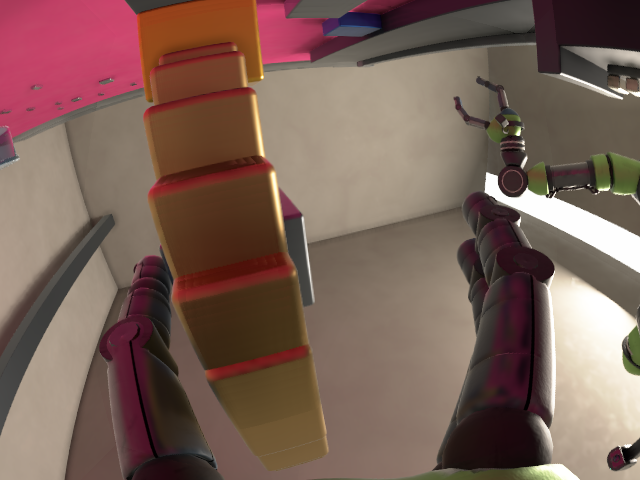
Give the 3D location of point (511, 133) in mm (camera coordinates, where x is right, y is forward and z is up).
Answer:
(419, 542, 233)

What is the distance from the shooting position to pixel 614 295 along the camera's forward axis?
1087mm

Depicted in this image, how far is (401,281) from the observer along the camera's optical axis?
1.523 meters

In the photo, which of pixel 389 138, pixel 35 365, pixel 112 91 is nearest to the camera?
pixel 112 91

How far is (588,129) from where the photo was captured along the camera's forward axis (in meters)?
1.312

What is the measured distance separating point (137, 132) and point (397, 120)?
63.07 inches

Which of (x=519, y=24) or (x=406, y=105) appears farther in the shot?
(x=406, y=105)

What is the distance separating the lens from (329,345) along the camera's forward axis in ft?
3.867

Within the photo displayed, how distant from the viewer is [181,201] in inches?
1.72

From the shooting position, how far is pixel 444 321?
121.6 centimetres

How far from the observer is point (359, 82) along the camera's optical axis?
1.672 m

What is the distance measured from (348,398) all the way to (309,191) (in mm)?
1265

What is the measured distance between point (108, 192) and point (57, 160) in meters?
0.380

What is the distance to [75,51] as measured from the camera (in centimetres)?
20.1

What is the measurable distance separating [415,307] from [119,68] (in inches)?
53.82

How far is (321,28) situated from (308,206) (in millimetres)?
1534

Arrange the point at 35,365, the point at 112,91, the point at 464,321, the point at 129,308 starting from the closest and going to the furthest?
the point at 129,308 < the point at 112,91 < the point at 35,365 < the point at 464,321

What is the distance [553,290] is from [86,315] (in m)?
2.426

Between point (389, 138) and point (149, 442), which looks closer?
point (149, 442)

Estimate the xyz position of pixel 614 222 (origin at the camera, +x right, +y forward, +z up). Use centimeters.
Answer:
(188.8, 127.9, 11.2)

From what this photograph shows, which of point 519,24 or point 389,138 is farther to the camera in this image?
point 389,138

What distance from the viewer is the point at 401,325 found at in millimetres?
1235

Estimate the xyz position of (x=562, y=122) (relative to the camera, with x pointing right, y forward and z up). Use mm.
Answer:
(1664, 1493, 806)
